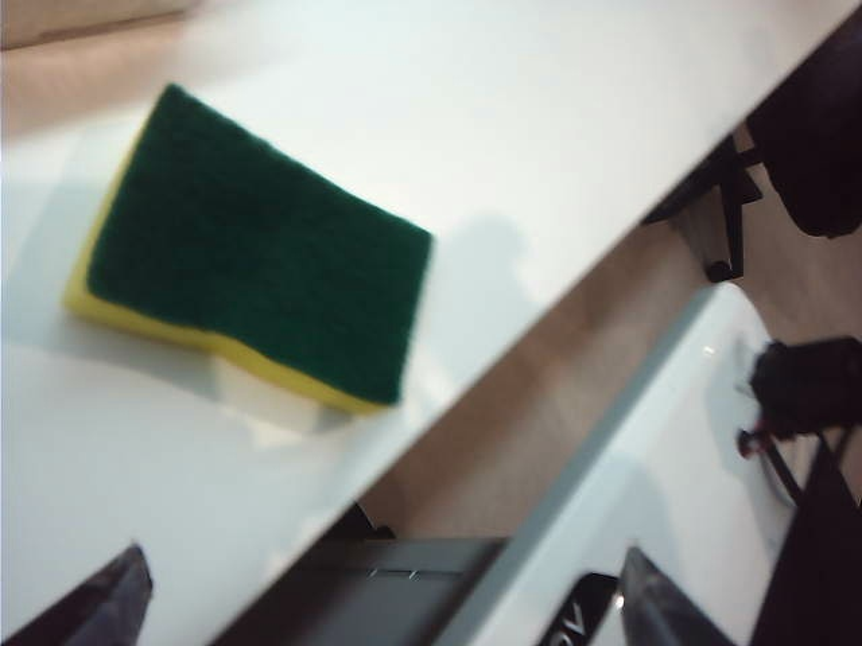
Can the hand, opened 20 centimeters, get around the sponge @ (249, 257)?
yes

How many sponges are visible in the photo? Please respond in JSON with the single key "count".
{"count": 1}

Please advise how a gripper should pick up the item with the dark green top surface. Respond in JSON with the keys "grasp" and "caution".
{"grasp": "Close the fingers on two opposite sides of the item and lift it straight up.", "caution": "Use gentle force, as the item is soft and compressible, and avoid pushing it off the nearby table edge."}

Compute the real length of the sponge @ (249, 257).
10.1 centimeters

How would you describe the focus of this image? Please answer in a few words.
Soft and somewhat blurry.

